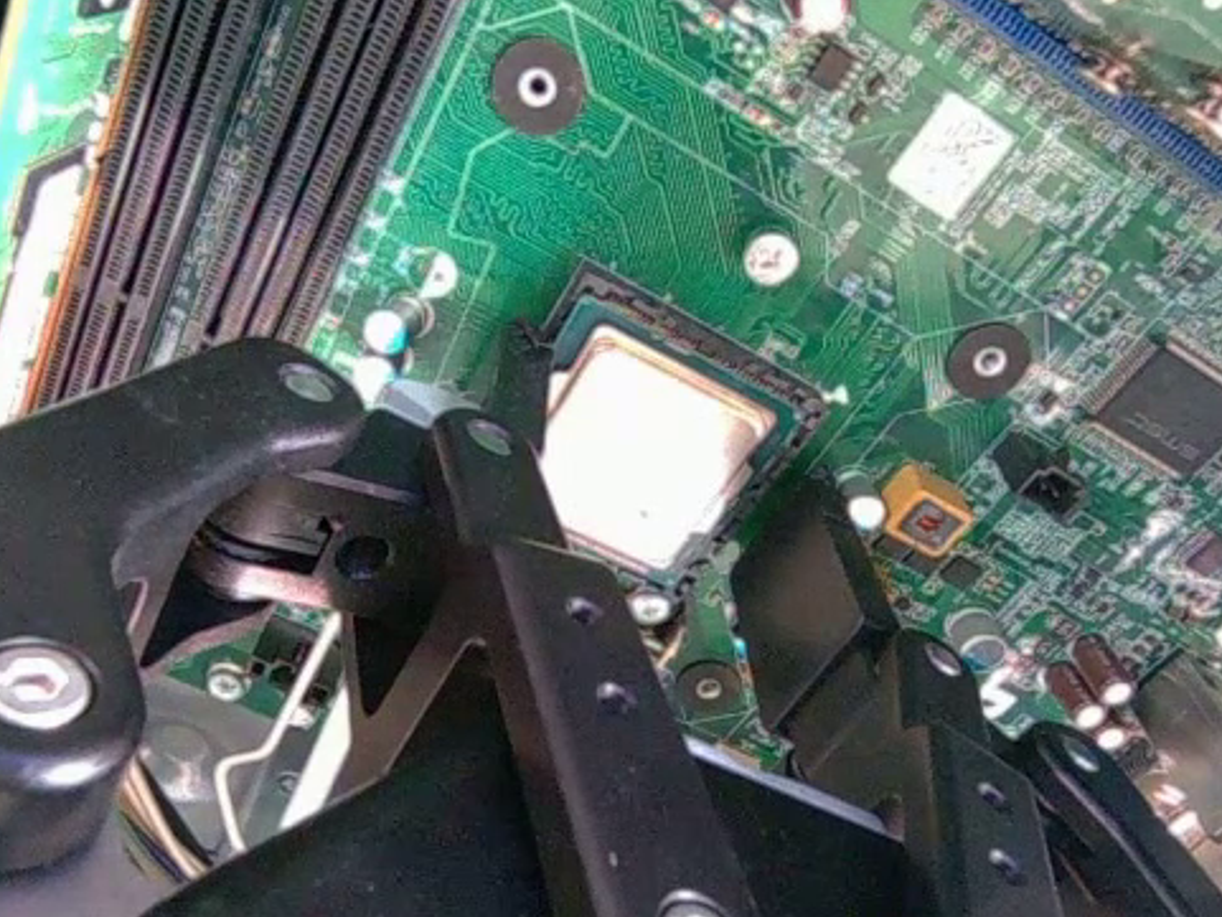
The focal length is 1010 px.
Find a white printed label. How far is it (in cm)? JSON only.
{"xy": [961, 146], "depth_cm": 13.0}
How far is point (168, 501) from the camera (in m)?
0.08
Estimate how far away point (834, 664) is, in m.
0.13
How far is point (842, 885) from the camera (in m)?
0.08
